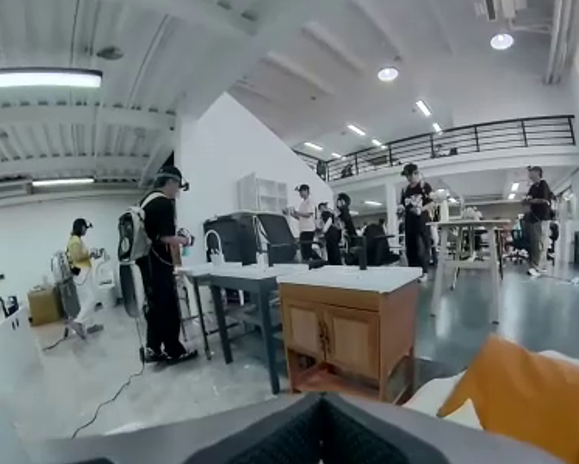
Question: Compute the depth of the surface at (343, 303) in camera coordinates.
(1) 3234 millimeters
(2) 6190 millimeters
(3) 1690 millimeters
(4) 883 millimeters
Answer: (4) 883 millimeters

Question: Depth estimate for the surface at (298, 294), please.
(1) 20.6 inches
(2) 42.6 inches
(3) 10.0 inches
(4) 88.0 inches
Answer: (2) 42.6 inches

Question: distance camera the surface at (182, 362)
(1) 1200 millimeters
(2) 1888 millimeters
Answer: (2) 1888 millimeters

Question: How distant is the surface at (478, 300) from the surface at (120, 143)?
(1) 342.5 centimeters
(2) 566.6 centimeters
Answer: (2) 566.6 centimeters

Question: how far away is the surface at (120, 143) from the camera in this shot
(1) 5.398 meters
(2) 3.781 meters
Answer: (2) 3.781 meters

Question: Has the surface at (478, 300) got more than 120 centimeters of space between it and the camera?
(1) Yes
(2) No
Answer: (1) Yes

